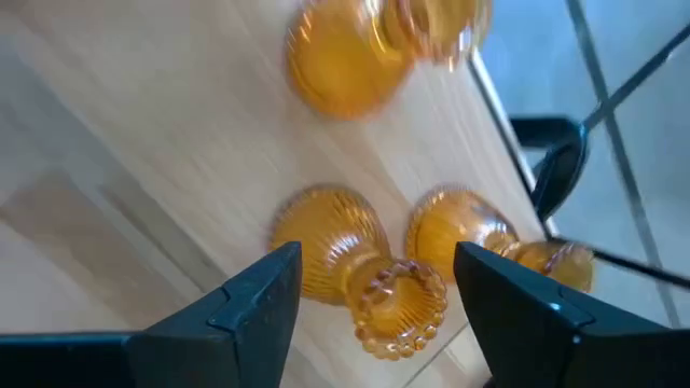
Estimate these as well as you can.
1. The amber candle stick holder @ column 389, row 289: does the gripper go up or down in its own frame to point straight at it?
down
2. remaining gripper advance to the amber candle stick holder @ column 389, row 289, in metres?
0.012 m
